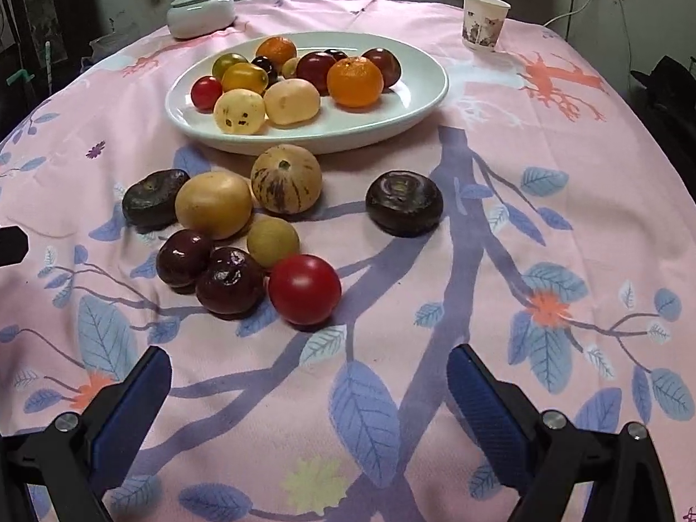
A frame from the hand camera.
> I'm curious, which is larger in real life, the paper cup or the red tomato near (304, 284)?
paper cup
> which direction does the white plate near (419, 78) need to be dragged to reach the red tomato near (304, 284), right or left?
left
> which way does the pale yellow round fruit near (214, 204) need to move to get to the paper cup? left or right?
right
> Suppose the pale yellow round fruit near (214, 204) doesn't move. Would the paper cup have to travel farther from the camera or closer to the camera to reach it?
closer
> Looking at the red tomato near (304, 284), would the paper cup have to come closer to the camera or go farther from it to end up there?
closer
